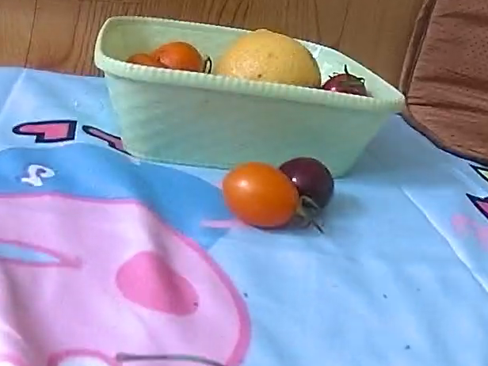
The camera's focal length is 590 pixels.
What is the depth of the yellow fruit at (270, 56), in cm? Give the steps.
Actual size ≈ 5.4 cm
Opposite edges: (226, 50), (314, 62)
Size in the image = √((314 − 226)² + (62 − 50)²) = 89 px
Distance = focal length × actual size ÷ size in the image = 590 × 5.4 ÷ 89 = 35.8 cm
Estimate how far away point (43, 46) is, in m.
0.428
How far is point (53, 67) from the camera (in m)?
0.429
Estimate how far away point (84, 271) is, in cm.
21.1
